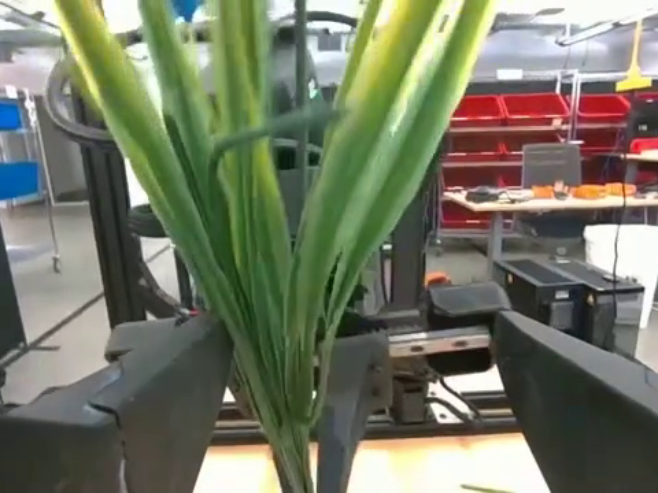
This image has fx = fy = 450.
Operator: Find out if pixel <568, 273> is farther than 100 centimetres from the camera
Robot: Yes
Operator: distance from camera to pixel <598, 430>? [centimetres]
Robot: Approximately 7.2 centimetres.
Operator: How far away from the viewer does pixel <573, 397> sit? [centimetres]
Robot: Looks like 7.7 centimetres.
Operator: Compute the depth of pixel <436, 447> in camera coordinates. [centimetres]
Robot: Estimated at 58.0 centimetres.
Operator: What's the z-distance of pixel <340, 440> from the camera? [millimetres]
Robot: That's 171 millimetres.
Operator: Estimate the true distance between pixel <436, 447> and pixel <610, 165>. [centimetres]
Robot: I'd say 410.7 centimetres.
